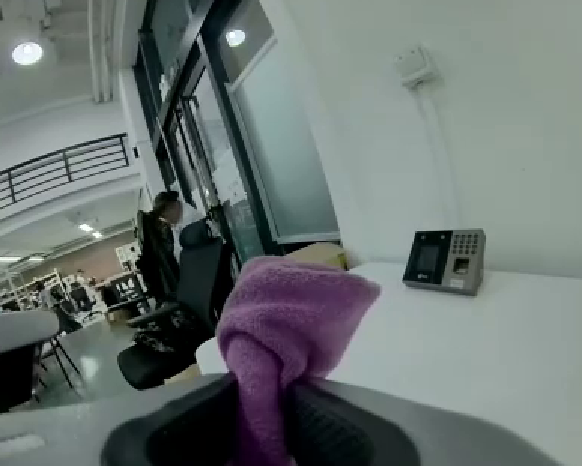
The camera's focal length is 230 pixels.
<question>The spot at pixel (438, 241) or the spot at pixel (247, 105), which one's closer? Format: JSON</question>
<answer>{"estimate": "spot at pixel (438, 241)"}</answer>
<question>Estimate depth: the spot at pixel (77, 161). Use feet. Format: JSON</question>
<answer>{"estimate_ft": 11.4}</answer>
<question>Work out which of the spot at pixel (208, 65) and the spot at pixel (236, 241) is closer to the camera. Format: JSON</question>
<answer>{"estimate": "spot at pixel (208, 65)"}</answer>
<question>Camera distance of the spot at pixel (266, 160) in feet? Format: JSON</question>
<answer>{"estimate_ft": 5.2}</answer>
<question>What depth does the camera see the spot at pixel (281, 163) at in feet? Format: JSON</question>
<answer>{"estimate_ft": 4.9}</answer>
